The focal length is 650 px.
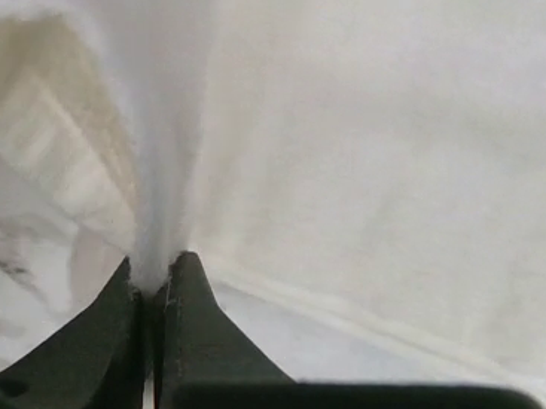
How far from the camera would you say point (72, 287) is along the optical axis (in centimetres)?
28.7

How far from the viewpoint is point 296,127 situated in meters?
0.249

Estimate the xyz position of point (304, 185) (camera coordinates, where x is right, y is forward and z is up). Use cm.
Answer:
(1.1, 25.6, 0.8)

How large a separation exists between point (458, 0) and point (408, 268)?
10.2 centimetres

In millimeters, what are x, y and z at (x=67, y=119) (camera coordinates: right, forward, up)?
(-51, 156, 21)

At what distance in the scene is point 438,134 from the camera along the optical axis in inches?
9.59

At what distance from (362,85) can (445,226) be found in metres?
0.063

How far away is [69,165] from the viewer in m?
0.161

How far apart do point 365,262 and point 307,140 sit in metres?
0.055

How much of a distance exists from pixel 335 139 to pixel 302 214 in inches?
1.32

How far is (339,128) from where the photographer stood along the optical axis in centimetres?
24.7

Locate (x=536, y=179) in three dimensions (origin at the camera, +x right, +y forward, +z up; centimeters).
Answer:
(9.3, 24.5, 0.9)

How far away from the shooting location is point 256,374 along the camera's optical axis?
3.13 inches

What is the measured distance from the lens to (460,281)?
262 millimetres

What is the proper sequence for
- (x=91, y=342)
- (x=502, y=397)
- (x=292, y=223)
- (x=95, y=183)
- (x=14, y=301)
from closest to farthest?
(x=502, y=397)
(x=91, y=342)
(x=95, y=183)
(x=292, y=223)
(x=14, y=301)

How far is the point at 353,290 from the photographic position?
0.269 m

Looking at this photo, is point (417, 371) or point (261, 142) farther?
point (417, 371)

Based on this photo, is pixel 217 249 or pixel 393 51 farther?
pixel 217 249

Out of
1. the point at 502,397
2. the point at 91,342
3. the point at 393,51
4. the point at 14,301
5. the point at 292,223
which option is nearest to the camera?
the point at 502,397

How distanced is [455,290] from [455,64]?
0.088 meters

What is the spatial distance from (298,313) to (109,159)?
0.456 ft

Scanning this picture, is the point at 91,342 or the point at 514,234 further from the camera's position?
the point at 514,234

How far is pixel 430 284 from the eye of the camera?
0.264m
